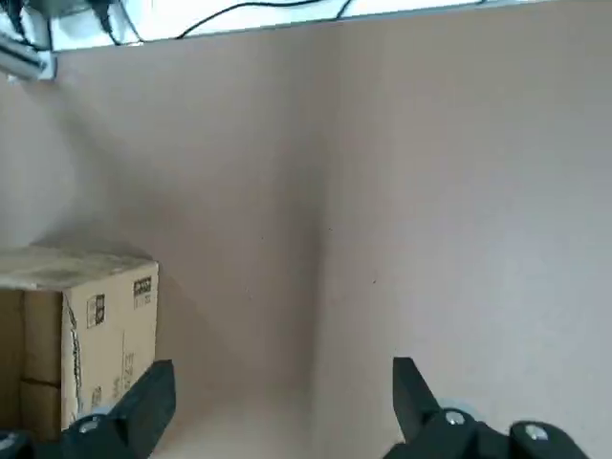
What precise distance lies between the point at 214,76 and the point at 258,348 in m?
0.424

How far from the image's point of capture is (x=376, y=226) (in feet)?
1.786

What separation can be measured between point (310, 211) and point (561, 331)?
39.7 centimetres

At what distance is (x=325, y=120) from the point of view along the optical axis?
0.543 m

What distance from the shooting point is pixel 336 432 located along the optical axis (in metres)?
0.572

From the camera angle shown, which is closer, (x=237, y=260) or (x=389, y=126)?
(x=389, y=126)

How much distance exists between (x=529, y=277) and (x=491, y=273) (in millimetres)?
53

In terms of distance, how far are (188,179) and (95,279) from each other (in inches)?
8.05

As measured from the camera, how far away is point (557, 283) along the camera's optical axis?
518mm

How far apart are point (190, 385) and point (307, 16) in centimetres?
59.9

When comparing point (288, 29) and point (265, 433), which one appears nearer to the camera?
point (288, 29)

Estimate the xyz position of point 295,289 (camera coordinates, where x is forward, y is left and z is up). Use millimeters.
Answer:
(565, 17, -88)

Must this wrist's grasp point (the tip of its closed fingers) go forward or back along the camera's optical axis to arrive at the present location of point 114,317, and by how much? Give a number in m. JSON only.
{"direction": "forward", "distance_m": 0.322}

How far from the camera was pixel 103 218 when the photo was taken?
23.43 inches

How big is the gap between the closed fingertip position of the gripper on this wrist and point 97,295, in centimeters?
37.7

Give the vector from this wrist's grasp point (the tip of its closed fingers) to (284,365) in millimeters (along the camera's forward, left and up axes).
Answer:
(420, 27, -155)

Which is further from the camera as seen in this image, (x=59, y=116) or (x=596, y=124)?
(x=59, y=116)

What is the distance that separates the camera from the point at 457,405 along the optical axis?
547 millimetres

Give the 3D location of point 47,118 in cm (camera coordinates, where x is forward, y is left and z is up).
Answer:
(59.4, 42.1, 18.3)

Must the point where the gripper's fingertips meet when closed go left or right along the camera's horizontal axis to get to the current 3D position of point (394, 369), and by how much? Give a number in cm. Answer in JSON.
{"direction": "right", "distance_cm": 4.1}

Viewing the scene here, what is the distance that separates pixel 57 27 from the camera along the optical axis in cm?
58.4

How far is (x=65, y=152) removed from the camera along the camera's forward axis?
23.42 inches

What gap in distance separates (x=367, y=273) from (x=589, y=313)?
313mm

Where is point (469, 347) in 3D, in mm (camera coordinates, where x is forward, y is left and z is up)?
(539, -237, -171)

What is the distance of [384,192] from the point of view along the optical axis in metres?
0.540
